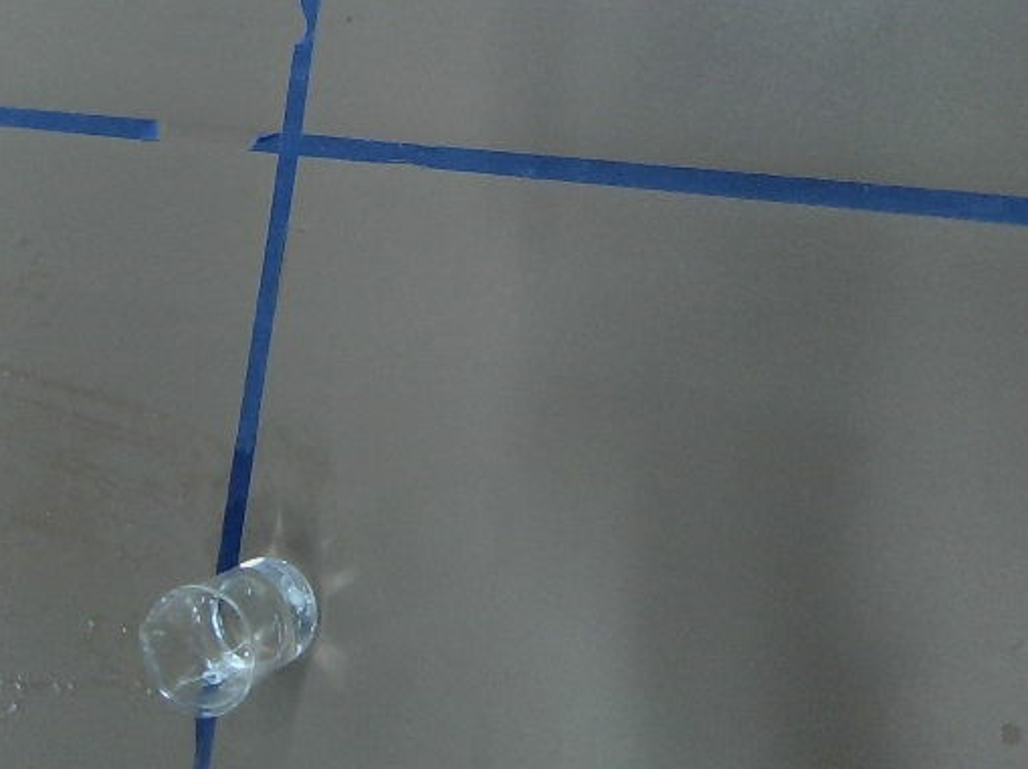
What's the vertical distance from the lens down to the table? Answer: 37.2 centimetres.
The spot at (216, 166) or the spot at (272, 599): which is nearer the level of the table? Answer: The spot at (216, 166).
